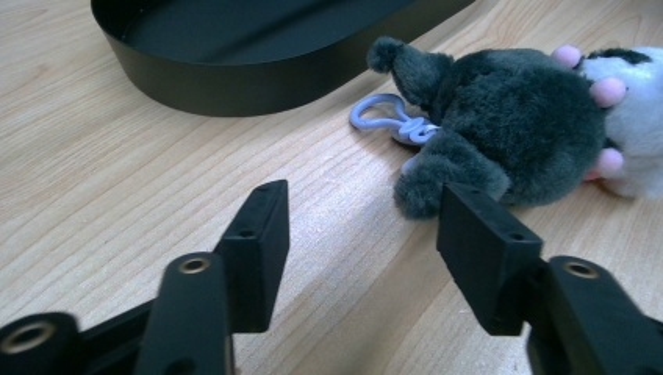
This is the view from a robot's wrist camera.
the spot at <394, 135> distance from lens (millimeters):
162
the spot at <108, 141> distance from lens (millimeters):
162
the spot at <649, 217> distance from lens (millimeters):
146
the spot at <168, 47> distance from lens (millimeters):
203
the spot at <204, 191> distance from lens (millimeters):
147
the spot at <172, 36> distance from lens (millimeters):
210
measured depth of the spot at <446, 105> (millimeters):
138
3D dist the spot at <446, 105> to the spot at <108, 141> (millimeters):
156
